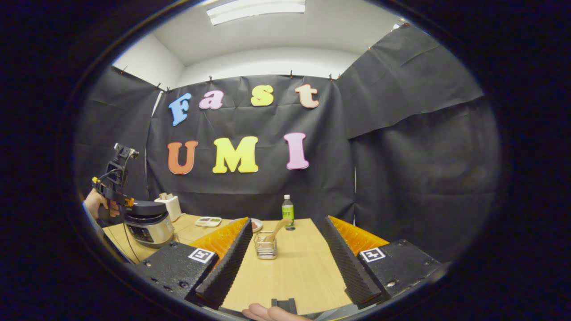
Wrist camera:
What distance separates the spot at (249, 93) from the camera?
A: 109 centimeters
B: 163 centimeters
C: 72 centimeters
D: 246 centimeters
A
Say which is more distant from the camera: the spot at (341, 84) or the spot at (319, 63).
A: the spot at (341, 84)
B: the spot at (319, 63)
B
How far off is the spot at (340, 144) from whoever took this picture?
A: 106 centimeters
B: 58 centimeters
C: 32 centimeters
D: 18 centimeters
A
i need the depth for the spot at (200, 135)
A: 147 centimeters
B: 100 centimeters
B
